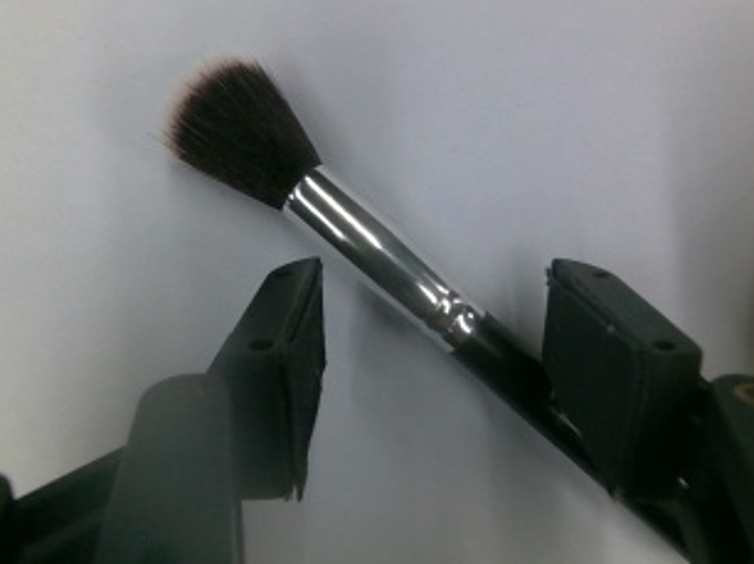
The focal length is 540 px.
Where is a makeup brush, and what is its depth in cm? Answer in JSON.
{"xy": [237, 139], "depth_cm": 10.1}
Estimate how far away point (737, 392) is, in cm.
6.5
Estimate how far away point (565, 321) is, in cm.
9.0
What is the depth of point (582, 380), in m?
0.08
